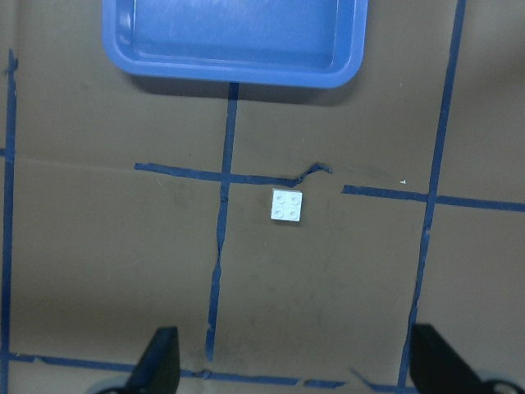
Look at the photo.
(1) What is the remaining forward travel for the fingers to reach the blue tray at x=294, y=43 in cm? Round it. Number only.
Solution: 27
(2) What move in the plane at right angles to the fingers makes the tool tip face the blue tray head-on in cm? Round it.
Solution: right 2; up 20
